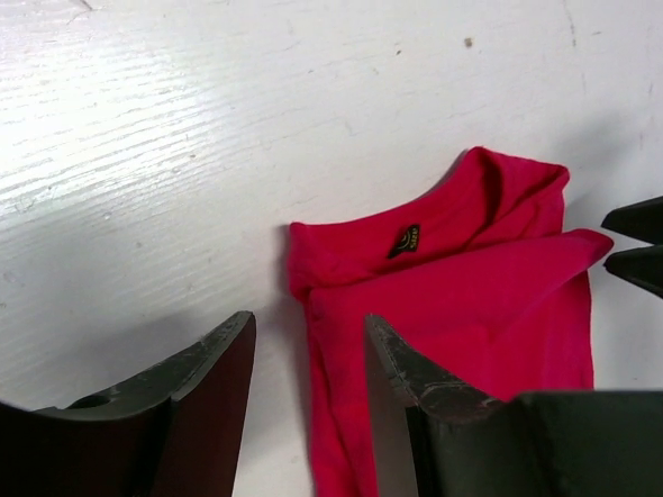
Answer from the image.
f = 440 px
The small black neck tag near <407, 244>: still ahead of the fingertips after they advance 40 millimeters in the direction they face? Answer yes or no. Yes
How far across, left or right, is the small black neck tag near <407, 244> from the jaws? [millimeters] Right: 50 millimeters
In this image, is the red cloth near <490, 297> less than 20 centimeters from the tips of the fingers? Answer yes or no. Yes
